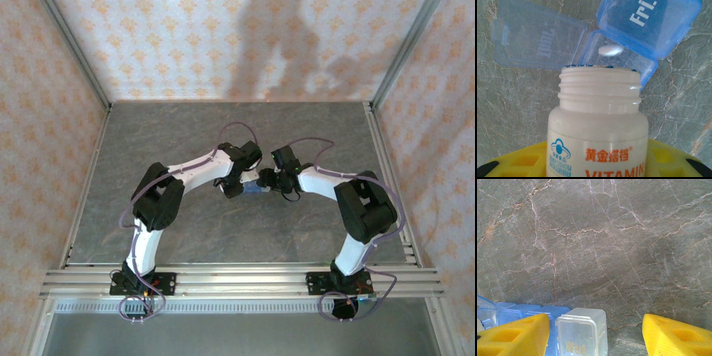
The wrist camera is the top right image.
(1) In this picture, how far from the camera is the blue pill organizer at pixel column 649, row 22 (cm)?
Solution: 6.5 cm
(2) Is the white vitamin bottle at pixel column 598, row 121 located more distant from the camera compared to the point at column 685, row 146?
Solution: Nope
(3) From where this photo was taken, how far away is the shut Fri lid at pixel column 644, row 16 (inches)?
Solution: 2.5 in
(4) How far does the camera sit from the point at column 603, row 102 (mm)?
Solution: 61 mm
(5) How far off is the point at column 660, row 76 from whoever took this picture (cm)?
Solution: 9.7 cm
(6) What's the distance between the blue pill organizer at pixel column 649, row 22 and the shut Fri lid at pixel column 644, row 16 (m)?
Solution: 0.004 m
